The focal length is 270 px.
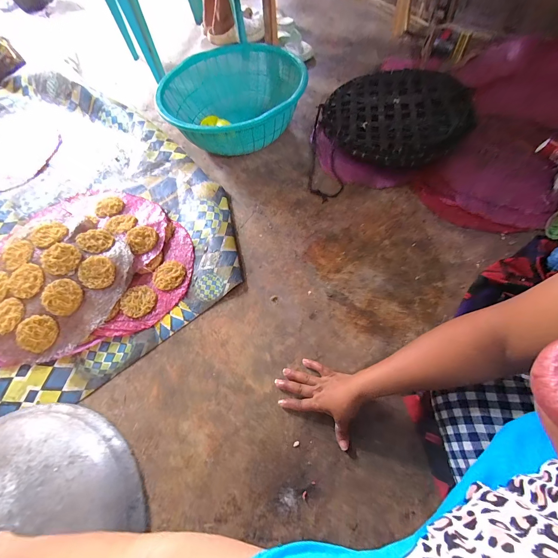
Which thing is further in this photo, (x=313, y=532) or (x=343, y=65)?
(x=343, y=65)

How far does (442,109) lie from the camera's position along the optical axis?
2.526ft

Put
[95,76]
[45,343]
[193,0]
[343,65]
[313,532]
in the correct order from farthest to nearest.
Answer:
[193,0], [95,76], [343,65], [45,343], [313,532]

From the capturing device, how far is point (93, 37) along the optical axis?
4.473 feet

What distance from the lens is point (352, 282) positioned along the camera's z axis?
23.64 inches

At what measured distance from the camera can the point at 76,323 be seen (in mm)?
576

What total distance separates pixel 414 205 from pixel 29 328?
908mm

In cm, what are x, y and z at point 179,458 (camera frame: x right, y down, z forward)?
(-17.1, 31.0, 46.9)

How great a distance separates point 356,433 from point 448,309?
30.7 cm

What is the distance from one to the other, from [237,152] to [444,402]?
76.8 centimetres

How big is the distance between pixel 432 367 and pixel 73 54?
1837 millimetres

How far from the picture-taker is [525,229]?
606mm

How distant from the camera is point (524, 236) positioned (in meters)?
0.598

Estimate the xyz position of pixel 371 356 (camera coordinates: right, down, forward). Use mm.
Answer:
(176, 147, 516)

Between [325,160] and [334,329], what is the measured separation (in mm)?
489

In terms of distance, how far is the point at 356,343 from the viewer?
534 millimetres

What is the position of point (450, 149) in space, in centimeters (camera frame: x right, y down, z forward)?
(44.2, -33.6, 70.2)

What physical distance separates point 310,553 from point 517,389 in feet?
1.082

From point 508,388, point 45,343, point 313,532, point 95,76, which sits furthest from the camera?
point 95,76

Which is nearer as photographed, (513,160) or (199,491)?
(199,491)

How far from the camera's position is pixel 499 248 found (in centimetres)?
60.0

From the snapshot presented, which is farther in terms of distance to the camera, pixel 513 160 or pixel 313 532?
pixel 513 160

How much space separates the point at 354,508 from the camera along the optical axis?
1.371 ft
